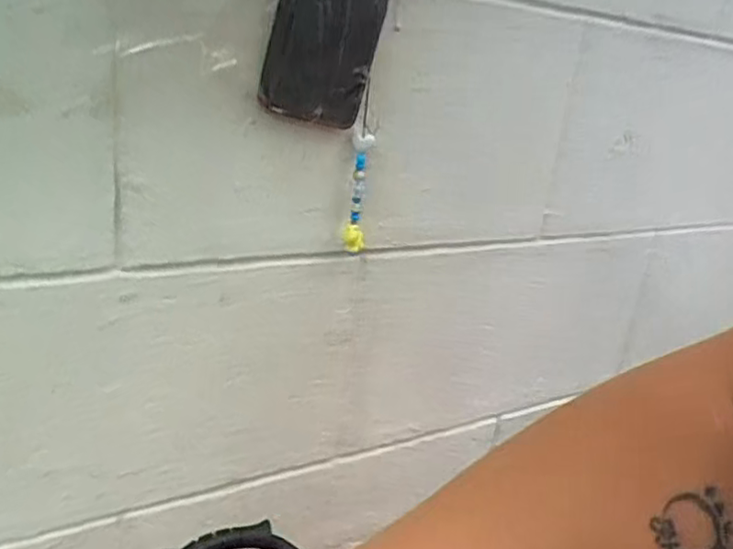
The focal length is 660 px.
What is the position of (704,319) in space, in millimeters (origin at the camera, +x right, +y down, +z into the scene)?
(452, 61, 886)

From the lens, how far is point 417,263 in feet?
1.933

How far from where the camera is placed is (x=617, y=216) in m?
0.742

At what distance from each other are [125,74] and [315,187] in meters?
0.161

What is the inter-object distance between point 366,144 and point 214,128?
126 millimetres

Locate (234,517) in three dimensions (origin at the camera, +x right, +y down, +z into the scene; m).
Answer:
(-0.121, 0.223, 0.607)

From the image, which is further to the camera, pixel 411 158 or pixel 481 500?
pixel 411 158

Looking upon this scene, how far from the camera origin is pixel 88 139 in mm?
412

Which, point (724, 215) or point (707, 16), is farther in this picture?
point (724, 215)

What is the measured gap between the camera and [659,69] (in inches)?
26.57

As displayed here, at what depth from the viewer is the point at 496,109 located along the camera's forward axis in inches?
22.58

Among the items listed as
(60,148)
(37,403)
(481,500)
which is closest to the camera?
(481,500)

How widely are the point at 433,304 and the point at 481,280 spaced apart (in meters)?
0.054

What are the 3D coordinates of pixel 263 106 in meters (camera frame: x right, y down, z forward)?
(-0.072, -0.118, 0.464)

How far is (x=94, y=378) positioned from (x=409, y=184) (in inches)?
11.35

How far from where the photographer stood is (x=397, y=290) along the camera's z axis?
590 mm

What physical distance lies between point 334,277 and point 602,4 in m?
0.331

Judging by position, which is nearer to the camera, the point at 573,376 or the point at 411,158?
the point at 411,158

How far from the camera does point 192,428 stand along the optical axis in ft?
1.753

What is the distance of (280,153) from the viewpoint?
485mm

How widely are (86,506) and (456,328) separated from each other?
356 mm

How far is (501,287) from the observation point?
651mm

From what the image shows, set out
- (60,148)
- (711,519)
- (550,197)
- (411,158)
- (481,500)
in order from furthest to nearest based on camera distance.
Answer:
1. (550,197)
2. (411,158)
3. (60,148)
4. (481,500)
5. (711,519)
